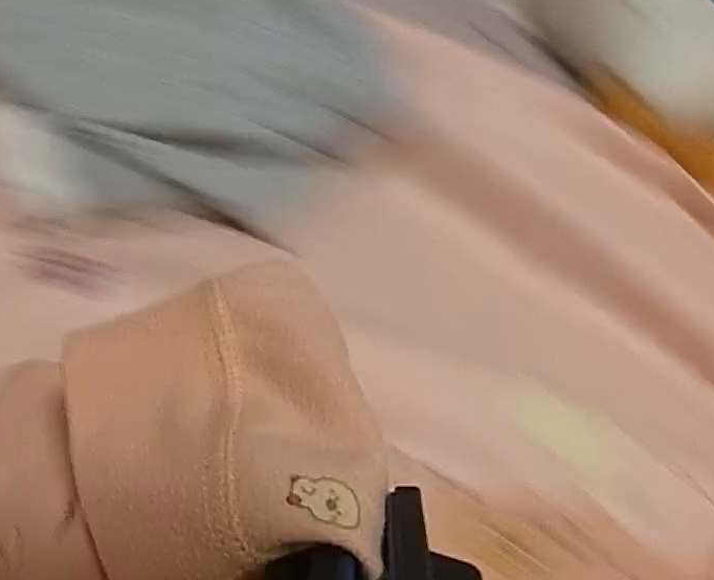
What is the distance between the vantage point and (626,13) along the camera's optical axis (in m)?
0.599

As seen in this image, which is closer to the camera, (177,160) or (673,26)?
(177,160)

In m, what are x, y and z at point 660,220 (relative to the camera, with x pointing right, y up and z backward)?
(0.233, 0.058, -0.457)

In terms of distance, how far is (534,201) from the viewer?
1.416ft

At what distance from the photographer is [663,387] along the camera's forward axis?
16.41 inches

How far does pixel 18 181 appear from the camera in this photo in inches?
10.72

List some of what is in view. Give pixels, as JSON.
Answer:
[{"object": "peach garment", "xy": [216, 436]}]

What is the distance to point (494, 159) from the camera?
0.432m

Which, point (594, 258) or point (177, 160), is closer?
point (177, 160)

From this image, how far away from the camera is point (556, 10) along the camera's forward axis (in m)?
0.681

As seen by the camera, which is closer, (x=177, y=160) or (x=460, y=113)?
(x=177, y=160)

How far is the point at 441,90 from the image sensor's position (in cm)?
43.4

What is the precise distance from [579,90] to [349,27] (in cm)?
31.0

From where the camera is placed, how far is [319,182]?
417 mm

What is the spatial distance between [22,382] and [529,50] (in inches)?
25.19

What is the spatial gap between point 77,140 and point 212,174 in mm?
74

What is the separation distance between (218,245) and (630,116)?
1.298ft

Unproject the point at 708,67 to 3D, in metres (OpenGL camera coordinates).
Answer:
(0.344, 0.230, -0.546)
